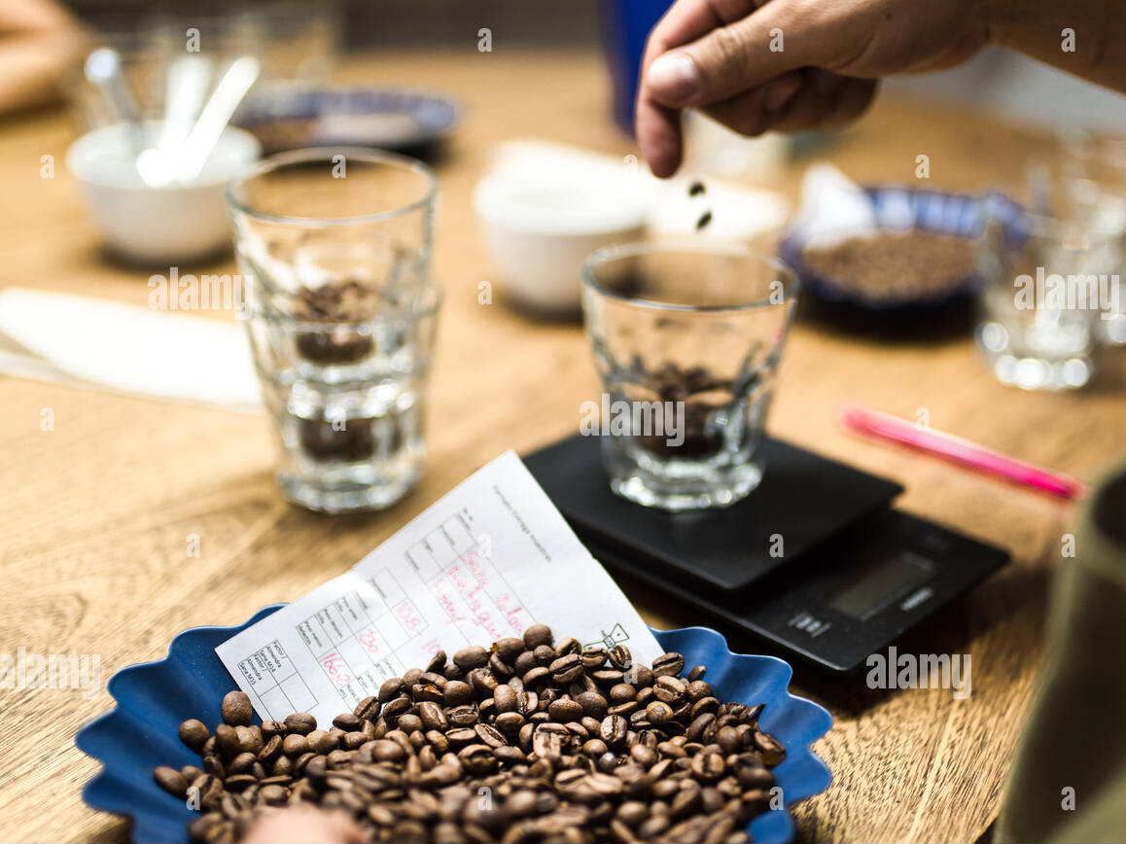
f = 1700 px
(1) i need the depth for the digital kitchen scale
A: 39.9in B: 23.6in
Solution: B: 23.6in
(2) Say the depth of the spot at pixel (1072, 460).
A: 28.2in B: 43.0in
Solution: A: 28.2in
(3) For this image, determine the depth of the white ceramic bowl at pixel (157, 206).
A: 158.6in B: 72.7in C: 346.0in D: 33.3in
Solution: D: 33.3in
(4) Find which of the blue scalloped plate at pixel (207, 686) and the spot at pixel (553, 298) lies farther from the camera.
A: the spot at pixel (553, 298) B: the blue scalloped plate at pixel (207, 686)
Solution: A: the spot at pixel (553, 298)
(5) Checking: how far is the blue scalloped plate at pixel (207, 686) from the white paper form at pixel (437, 599)?
A: 2.0in B: 5.1in C: 3.2in D: 1.3in
Solution: C: 3.2in
(6) What's the distance to the white paper form from the camera position?
A: 22.3in B: 43.7in
Solution: A: 22.3in
